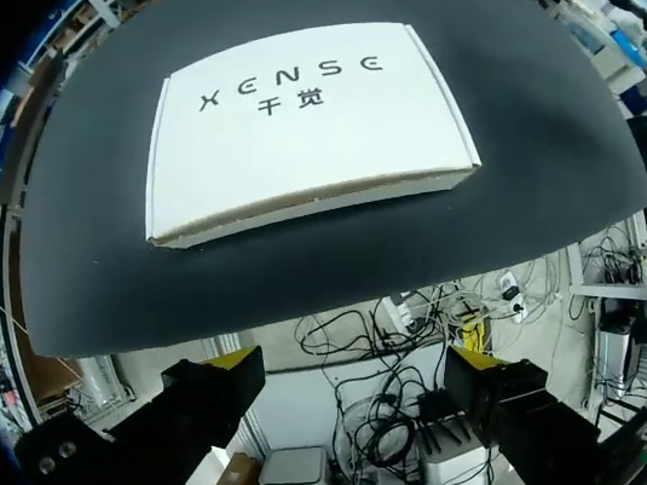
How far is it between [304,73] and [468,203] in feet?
0.473

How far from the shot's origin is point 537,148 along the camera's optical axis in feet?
0.540

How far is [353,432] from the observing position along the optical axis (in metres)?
0.709

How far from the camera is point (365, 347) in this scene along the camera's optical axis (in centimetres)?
83.8

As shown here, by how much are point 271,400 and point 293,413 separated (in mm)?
90

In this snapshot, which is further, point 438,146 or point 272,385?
point 272,385

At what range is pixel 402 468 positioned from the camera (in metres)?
0.647

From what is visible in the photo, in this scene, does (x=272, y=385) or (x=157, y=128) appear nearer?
(x=157, y=128)

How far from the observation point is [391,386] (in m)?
0.741

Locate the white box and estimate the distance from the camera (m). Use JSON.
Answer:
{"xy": [306, 126], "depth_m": 0.130}

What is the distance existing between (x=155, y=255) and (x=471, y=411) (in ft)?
0.727

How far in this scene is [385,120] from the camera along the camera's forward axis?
129 mm

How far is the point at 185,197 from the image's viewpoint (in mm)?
127

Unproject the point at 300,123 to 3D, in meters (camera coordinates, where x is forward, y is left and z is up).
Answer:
(0.130, 0.014, 0.065)

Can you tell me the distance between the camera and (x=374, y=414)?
2.364 ft

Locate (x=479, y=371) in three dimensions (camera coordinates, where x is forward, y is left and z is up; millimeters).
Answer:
(67, -53, -44)

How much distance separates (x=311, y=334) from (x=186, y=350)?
0.554 m
